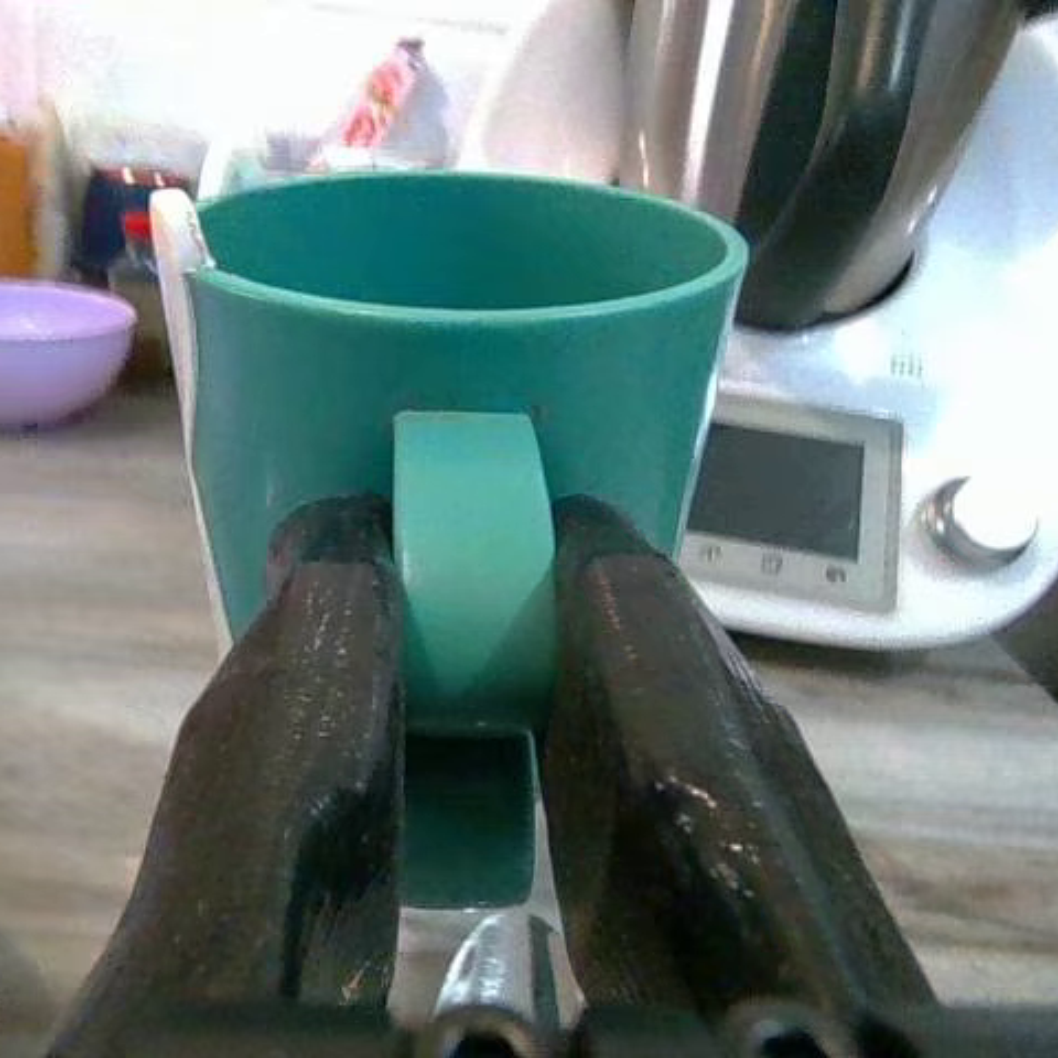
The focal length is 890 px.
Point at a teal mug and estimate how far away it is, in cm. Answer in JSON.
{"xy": [474, 347], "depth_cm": 9.0}
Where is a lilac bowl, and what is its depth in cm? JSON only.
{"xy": [14, 353], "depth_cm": 46.9}
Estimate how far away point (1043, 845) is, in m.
0.276
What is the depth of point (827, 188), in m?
0.337
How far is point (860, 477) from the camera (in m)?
0.364
